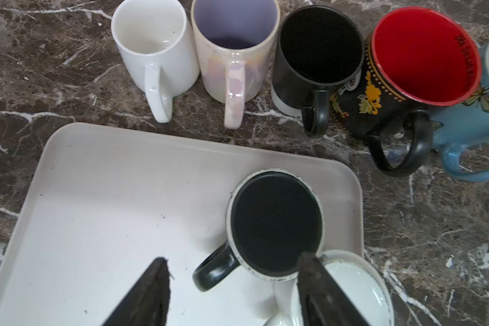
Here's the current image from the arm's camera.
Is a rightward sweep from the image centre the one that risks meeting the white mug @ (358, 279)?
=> yes
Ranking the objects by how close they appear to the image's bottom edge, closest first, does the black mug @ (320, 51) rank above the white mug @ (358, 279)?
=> no
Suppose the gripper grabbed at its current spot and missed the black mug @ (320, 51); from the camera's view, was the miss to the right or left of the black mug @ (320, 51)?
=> left
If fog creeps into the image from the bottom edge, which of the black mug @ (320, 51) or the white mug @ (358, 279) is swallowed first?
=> the white mug
